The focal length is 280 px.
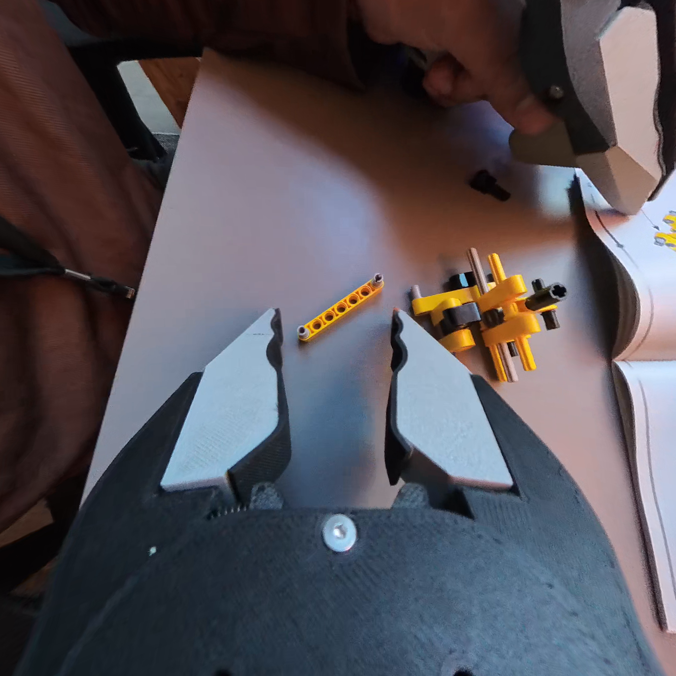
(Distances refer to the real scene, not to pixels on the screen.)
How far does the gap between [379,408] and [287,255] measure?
10.4 cm

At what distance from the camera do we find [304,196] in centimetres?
17.7

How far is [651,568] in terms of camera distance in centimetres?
13.1

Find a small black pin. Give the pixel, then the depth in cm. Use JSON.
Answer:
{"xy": [488, 186], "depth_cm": 16.7}

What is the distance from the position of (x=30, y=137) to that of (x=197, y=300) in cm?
12.8

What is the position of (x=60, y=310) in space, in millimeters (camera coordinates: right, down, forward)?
(-173, -17, 176)

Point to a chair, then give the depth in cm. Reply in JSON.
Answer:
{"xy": [106, 77], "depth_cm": 31.1}

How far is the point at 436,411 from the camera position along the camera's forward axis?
0.08m

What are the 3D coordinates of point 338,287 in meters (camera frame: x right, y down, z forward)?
(0.001, -0.029, 0.165)

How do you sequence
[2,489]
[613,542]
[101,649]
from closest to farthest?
[101,649] < [613,542] < [2,489]

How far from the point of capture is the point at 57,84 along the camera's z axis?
0.569ft

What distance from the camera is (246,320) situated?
0.16m

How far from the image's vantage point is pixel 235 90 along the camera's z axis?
7.67 inches

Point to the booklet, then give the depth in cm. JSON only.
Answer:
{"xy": [640, 292], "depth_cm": 13.6}

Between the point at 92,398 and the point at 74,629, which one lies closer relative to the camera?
the point at 74,629

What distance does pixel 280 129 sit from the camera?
0.19 m

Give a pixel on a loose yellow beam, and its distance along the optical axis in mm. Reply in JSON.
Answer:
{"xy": [342, 307], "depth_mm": 159}

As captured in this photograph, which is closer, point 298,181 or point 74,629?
point 74,629

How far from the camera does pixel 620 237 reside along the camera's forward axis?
149 millimetres

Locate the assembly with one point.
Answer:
[486,314]

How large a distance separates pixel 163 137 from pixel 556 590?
4.816 feet

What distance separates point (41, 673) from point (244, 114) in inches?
9.79
